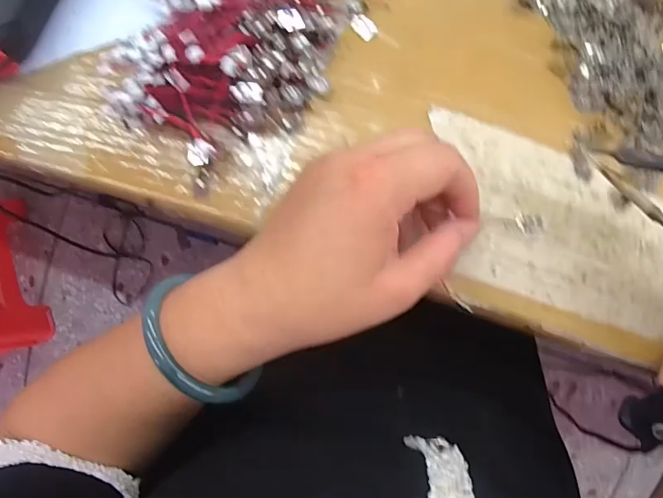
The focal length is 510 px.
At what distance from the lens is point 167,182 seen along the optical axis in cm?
27.9

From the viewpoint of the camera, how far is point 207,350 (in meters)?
0.22

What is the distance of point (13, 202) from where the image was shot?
1.07 metres

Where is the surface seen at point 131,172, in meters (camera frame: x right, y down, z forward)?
(-0.118, -0.048, 0.281)

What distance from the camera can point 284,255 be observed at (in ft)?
0.69

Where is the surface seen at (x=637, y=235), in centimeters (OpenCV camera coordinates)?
(17.9, -1.3, 25.9)

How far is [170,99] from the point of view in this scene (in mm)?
254

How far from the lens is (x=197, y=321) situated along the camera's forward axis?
0.725ft

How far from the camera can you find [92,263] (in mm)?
1105

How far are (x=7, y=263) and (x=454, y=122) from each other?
42.88 inches

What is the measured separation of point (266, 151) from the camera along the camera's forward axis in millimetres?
275

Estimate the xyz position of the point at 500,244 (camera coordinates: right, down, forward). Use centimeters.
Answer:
(9.1, -0.4, 26.4)

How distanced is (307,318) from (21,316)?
1.12 meters

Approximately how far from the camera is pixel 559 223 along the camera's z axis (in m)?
0.26
